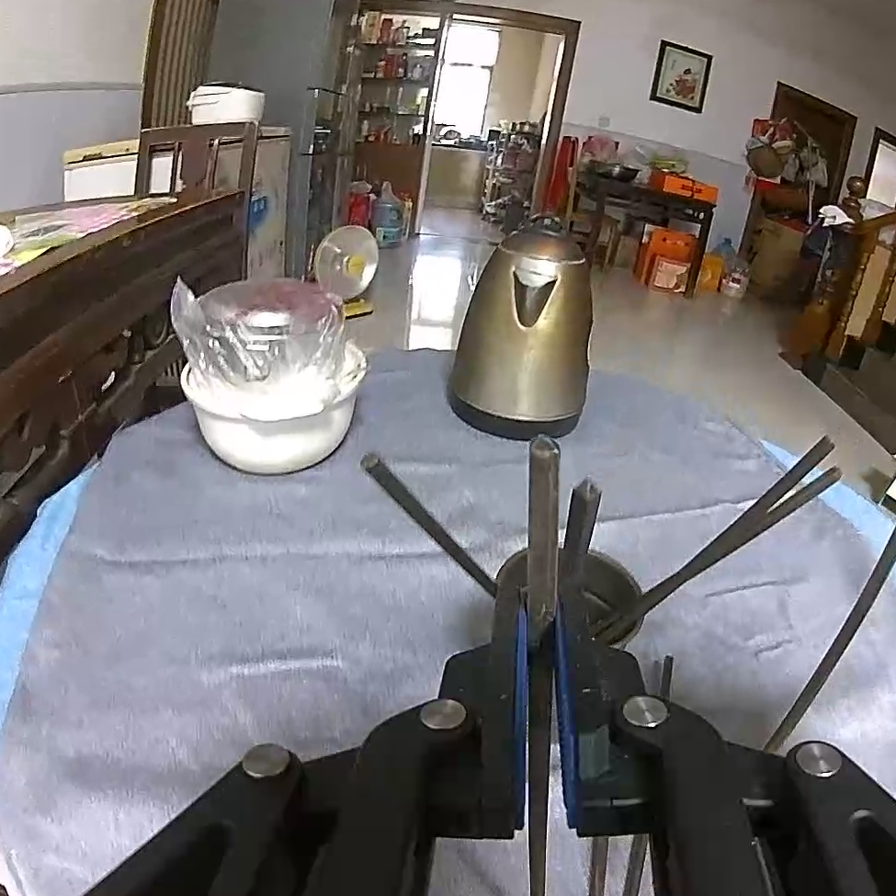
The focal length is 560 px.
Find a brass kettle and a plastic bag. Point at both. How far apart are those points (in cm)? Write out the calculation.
Brass kettle: pixel (518, 377), depth ≈ 57.8 cm
Plastic bag: pixel (267, 343), depth ≈ 41.8 cm
Gap in the image plane ≈ 20.3 cm
Depth gap = 57.8 − 41.8 = 16.0 cm
Distance = √(gap in the image plane² + depth gap²) = √(20.3² + 16.0²) = 25.8 cm
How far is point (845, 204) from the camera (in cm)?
250.2
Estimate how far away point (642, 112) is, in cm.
374.4
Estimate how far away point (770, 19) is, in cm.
319.9
